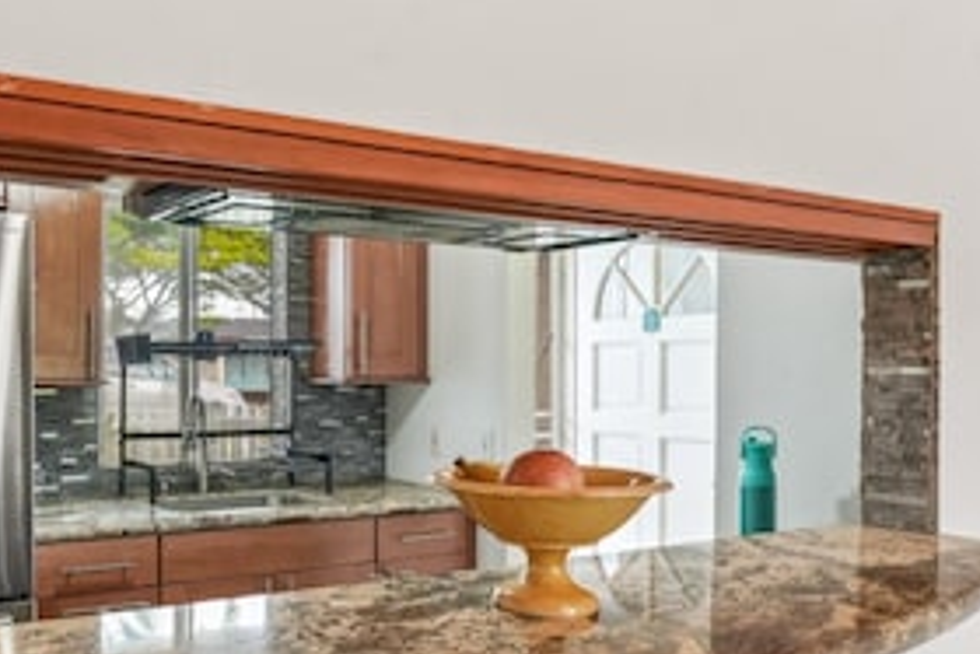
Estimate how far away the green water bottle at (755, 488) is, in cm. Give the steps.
Edges: (757, 425), (757, 535)
Actual span ~ 24.2 cm
Span in the image = 535 - 425 = 110 px
Focal length ~ 1010 px
Depth = focal length * actual span / span in the image = 1010 * 24.2 / 110 = 222.2 cm
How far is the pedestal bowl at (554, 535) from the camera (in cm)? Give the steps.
Edges: (442, 483), (670, 485)
Actual span ~ 26.9 cm
Span in the image = sqrt((670 - 442)**2 + (485 - 483)**2) = 228 px
Depth = focal length * actual span / span in the image = 1010 * 26.9 / 228 = 119.2 cm
